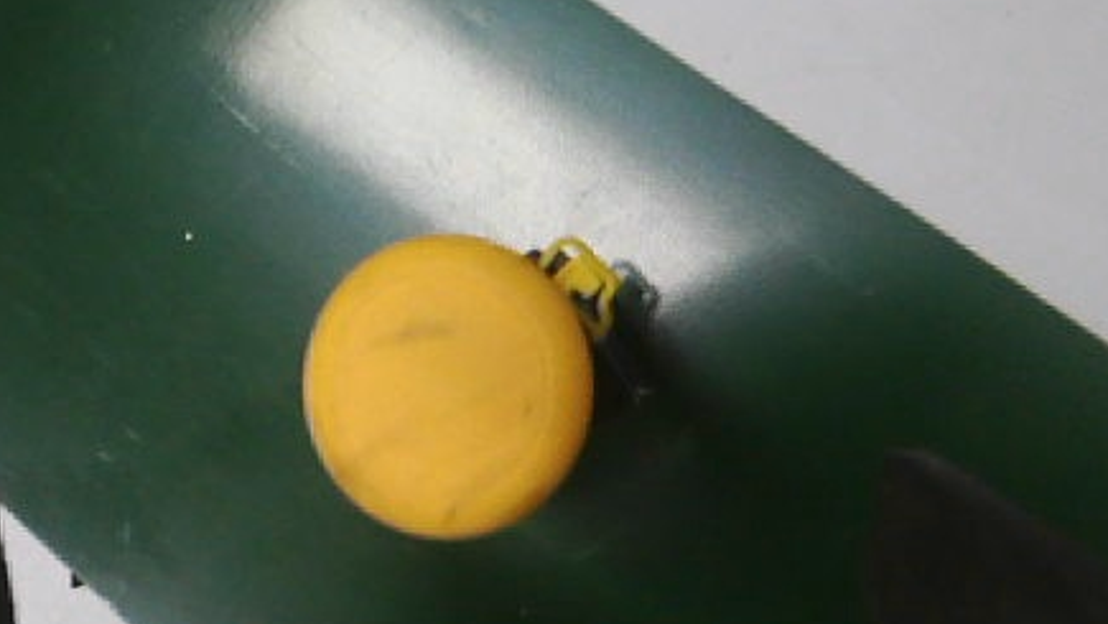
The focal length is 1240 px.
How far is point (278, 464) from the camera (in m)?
0.235
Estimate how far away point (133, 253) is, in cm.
24.7
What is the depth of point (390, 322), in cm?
15.9
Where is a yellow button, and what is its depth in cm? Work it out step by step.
Position in the image: (449, 370)
Opposite edges: (448, 238), (448, 538)
Span in pixels = 538 − 238 = 300 px
True span ≈ 3.8 cm
Distance from the camera = focal length × true span ÷ span in pixels = 1240 × 3.8 ÷ 300 = 15.7 cm
